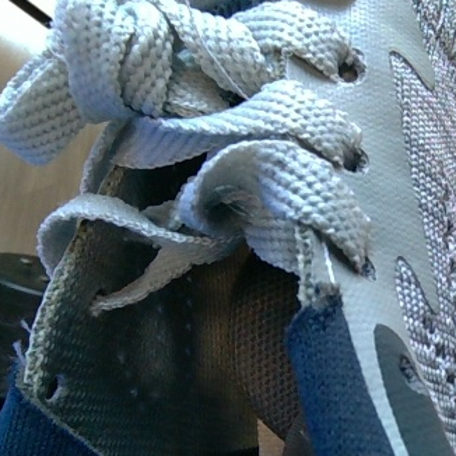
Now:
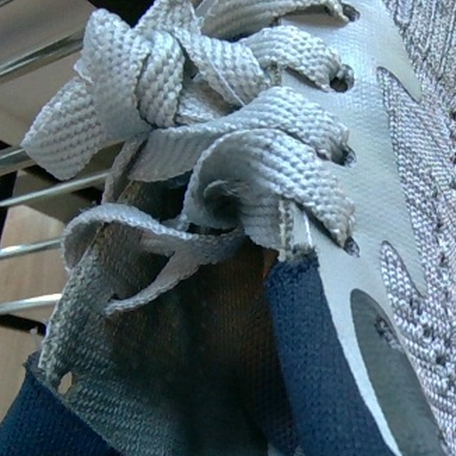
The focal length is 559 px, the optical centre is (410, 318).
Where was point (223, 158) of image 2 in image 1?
moved
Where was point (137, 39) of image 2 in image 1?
moved
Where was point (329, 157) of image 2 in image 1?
moved
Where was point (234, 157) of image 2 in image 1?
moved
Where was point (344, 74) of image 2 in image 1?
moved
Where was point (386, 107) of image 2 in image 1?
moved
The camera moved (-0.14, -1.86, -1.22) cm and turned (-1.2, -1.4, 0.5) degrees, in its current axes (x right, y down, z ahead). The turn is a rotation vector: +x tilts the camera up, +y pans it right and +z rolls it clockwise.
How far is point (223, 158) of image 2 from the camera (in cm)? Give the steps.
Same point in image 1: it moved, so can't triangulate
Depth: about 7.3 cm
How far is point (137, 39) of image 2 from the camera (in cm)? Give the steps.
Same point in image 1: it moved, so can't triangulate
Depth: about 8.5 cm
